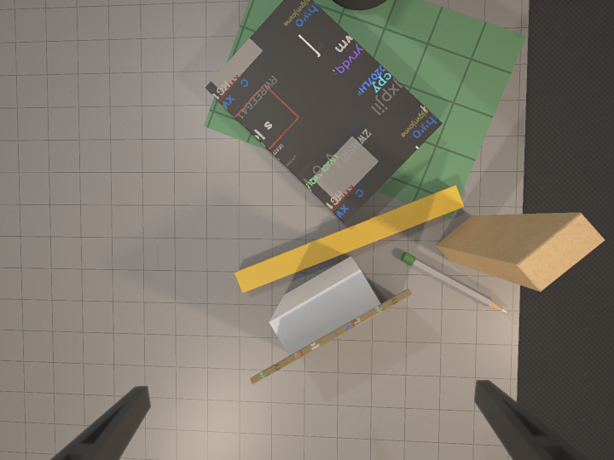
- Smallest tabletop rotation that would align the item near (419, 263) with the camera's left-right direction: 29°
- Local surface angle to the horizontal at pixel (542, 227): 90°
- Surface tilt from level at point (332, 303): 0°
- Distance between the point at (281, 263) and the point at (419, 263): 0.14 meters
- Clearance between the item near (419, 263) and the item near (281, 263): 0.02 meters
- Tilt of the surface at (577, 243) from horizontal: 0°
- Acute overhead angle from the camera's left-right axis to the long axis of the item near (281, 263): 22°
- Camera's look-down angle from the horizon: 86°
